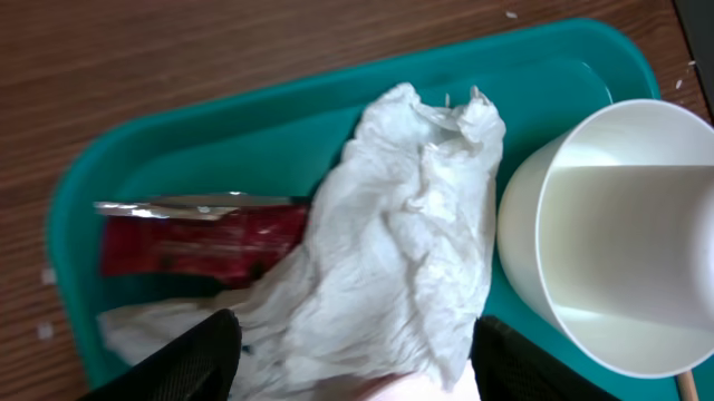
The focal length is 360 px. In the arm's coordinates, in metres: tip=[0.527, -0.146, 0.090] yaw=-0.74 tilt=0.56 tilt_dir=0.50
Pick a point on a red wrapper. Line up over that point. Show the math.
Red wrapper: at (231, 246)
Going straight down, the gripper lands at: (331, 296)
Gap right in the image ≈ -0.038 m
Gap up in the image ≈ 0.019 m
Image right, in the arm's axes = (cos(yaw), sin(yaw)) = (cos(-0.74), sin(-0.74)) = (0.738, -0.674)
Image up, in the arm's axes = (-sin(yaw), cos(yaw)) = (0.674, 0.738)
Move = gap right · image right + gap up · image up = -0.038 · (0.738, -0.674) + 0.019 · (0.674, 0.738) = (-0.015, 0.040) m
Target = tip + move = (0.527, -0.146) + (-0.015, 0.040) = (0.512, -0.106) m
Distance to move = √((-0.015)² + 0.040²) = 0.043 m
Lined up before moving (within 0.02 m)? 0.043 ≥ 0.02, so no
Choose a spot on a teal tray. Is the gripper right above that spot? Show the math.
Teal tray: at (253, 143)
Going straight down, the gripper lands at: (331, 296)
Gap right in the image ≈ -0.033 m
Gap up in the image ≈ 0.066 m
Image right, in the arm's axes = (cos(yaw), sin(yaw)) = (cos(-0.74), sin(-0.74)) = (0.738, -0.674)
Image up, in the arm's axes = (-sin(yaw), cos(yaw)) = (0.674, 0.738)
Move = gap right · image right + gap up · image up = -0.033 · (0.738, -0.674) + 0.066 · (0.674, 0.738) = (0.020, 0.071) m
Target = tip + move = (0.527, -0.146) + (0.020, 0.071) = (0.547, -0.075) m
Distance to move = √(0.020² + 0.071²) = 0.074 m
Lined up (within 0.02 m)? 0.074 ≥ 0.02, so no
